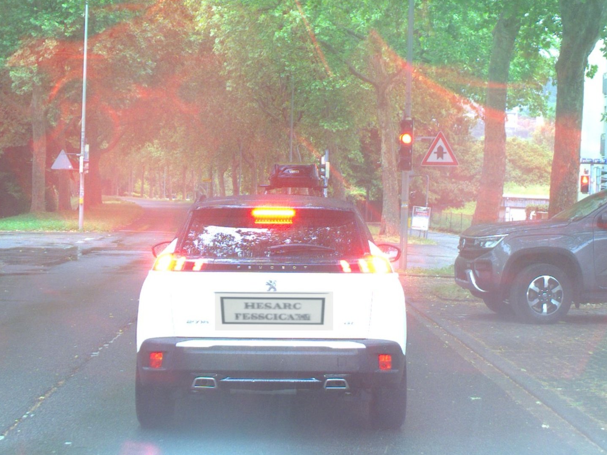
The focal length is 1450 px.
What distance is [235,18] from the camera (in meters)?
48.9

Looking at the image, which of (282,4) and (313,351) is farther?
(282,4)

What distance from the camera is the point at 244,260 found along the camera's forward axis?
8941mm

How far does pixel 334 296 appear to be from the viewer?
8.94 metres

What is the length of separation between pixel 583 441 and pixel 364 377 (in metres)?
1.56

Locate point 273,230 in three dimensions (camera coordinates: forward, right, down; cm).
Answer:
(902, -19, 2)

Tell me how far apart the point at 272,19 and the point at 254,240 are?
40.2 m

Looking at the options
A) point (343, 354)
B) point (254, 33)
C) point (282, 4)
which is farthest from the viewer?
point (282, 4)

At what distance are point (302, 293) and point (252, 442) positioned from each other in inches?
37.4

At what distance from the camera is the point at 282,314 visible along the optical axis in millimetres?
8911

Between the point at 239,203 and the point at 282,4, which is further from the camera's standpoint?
the point at 282,4

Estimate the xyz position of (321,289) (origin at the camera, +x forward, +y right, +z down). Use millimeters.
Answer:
(8910, 113, 375)

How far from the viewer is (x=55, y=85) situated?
212 ft

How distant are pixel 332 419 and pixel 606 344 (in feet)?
24.8

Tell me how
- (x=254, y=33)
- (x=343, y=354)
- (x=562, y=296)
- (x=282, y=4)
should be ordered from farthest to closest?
(x=282, y=4)
(x=254, y=33)
(x=562, y=296)
(x=343, y=354)

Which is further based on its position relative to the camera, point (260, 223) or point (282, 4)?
point (282, 4)

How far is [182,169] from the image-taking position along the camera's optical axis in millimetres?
8968

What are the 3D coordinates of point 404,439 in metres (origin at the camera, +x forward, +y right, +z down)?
(8.92, 0.62, 1.29)

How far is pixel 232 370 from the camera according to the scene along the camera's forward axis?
29.3 ft

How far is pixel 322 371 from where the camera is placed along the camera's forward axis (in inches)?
351

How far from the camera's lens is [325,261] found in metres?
8.97

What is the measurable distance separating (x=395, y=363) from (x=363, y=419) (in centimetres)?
40

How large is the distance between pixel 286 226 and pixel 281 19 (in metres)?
40.4
